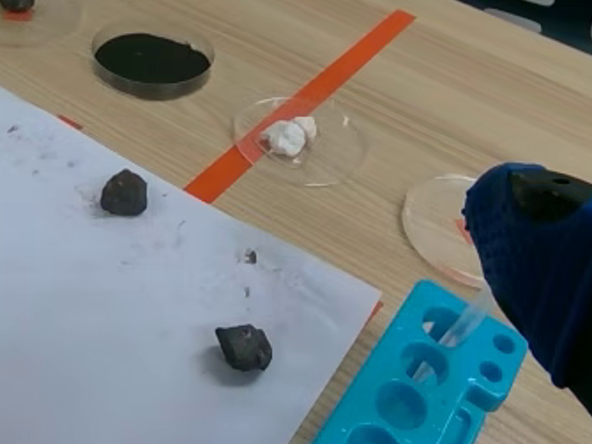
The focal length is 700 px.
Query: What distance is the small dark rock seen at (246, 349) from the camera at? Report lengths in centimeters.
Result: About 32.3 centimeters from the camera.
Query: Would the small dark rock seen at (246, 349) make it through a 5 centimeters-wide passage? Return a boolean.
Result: true
